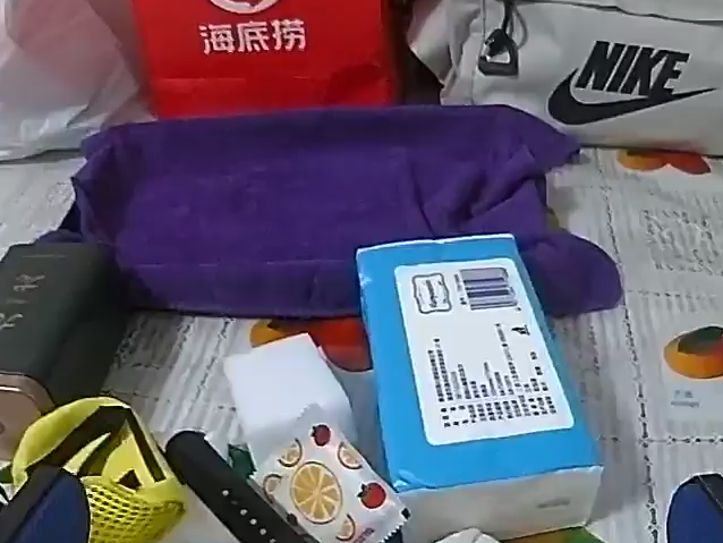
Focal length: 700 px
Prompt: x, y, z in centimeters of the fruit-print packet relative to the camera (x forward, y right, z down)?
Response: (28.6, -2.6, 8.6)

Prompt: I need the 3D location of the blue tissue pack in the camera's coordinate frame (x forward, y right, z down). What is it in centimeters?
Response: (28.0, 4.4, 6.7)

